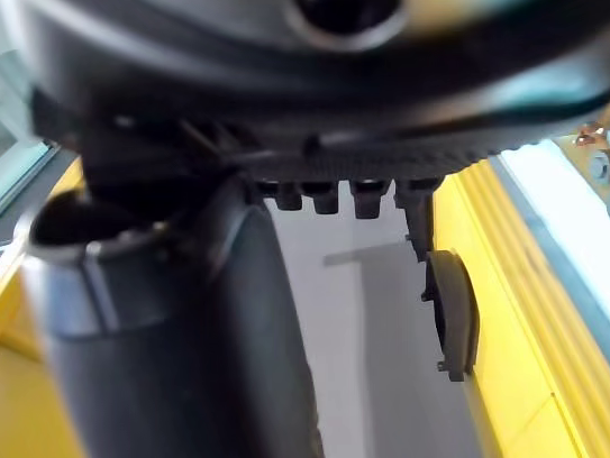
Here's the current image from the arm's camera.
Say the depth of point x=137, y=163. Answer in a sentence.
Point x=137, y=163 sits 0.063 meters from the camera.
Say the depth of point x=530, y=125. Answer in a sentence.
Point x=530, y=125 sits 0.059 meters from the camera.
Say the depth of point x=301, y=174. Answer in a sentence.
Point x=301, y=174 sits 0.075 meters from the camera.
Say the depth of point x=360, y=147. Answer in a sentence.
Point x=360, y=147 sits 0.066 meters from the camera.
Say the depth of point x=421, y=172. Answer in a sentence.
Point x=421, y=172 sits 0.075 meters from the camera.
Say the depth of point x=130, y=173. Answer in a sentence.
Point x=130, y=173 sits 0.063 meters from the camera.
